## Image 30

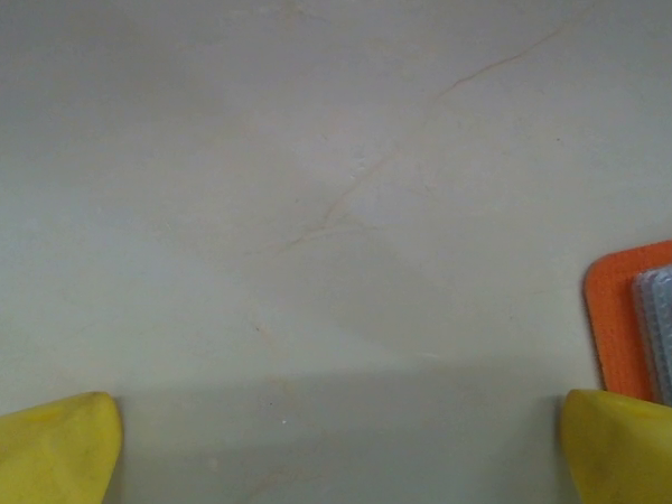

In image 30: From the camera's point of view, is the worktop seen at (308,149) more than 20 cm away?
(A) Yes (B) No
B
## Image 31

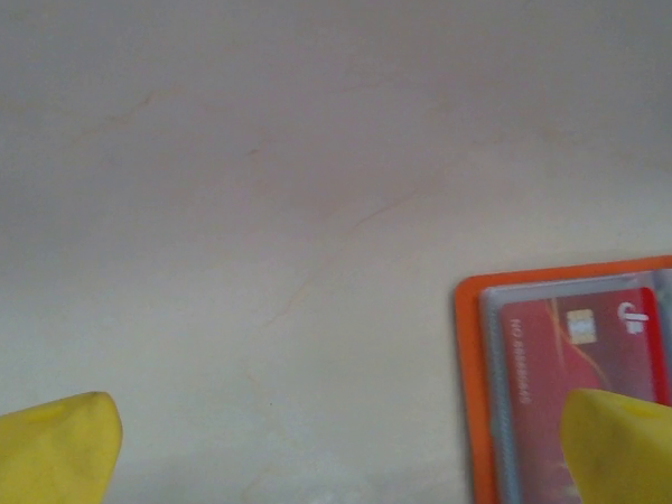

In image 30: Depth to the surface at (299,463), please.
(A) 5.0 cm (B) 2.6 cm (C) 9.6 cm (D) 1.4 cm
C
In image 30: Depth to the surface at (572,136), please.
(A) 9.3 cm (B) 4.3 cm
A
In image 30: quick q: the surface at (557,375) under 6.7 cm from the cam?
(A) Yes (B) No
B
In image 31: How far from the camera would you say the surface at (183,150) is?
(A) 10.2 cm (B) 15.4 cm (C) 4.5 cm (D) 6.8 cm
B
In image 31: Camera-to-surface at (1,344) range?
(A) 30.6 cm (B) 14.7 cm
B
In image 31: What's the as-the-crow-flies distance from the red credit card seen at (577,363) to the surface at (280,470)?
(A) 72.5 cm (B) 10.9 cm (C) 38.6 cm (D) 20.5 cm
B
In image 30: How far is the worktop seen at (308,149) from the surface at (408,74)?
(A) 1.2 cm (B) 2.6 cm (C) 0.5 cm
B
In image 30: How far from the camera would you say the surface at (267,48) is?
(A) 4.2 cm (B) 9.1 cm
B
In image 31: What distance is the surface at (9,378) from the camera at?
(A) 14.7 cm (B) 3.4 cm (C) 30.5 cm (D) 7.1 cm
A
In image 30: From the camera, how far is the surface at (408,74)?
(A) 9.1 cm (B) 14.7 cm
A
